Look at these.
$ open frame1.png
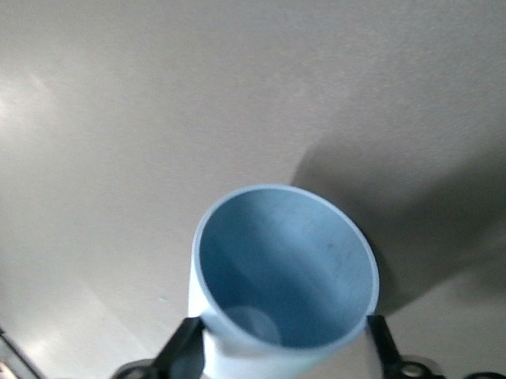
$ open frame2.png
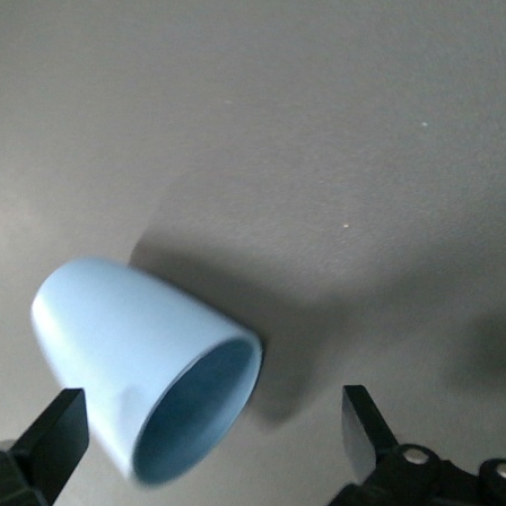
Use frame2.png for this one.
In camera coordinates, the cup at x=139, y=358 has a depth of 17.9cm.
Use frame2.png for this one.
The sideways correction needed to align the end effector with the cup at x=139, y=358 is 3.2cm to the left.
